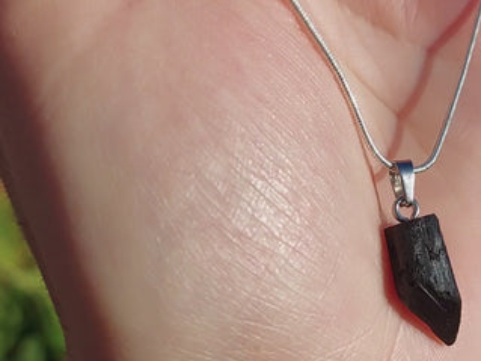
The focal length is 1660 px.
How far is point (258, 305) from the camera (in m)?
0.252
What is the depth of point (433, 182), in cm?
28.5
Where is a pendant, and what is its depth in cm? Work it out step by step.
Position in the image: (421, 262)
Opposite edges: (397, 162), (448, 345)
Apparent span = √((448 - 397)² + (345 - 162)²) = 190 px
True span ≈ 3.0 cm
Depth = focal length · true span / apparent span = 1660 · 3.0 / 190 = 26.2 cm
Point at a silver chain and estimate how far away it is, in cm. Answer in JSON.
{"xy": [323, 44], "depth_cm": 27.0}
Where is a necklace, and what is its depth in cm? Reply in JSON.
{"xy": [410, 227], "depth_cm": 26.5}
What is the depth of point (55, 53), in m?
0.241
